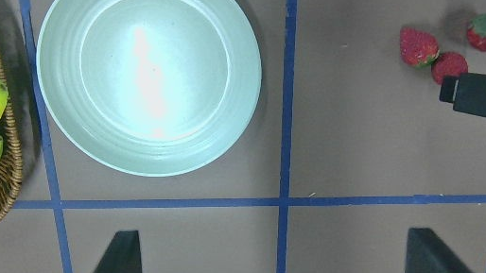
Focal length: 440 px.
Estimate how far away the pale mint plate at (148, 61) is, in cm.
37.8
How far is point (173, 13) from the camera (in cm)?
39.1
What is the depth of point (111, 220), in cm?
47.3
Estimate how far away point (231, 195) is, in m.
0.464
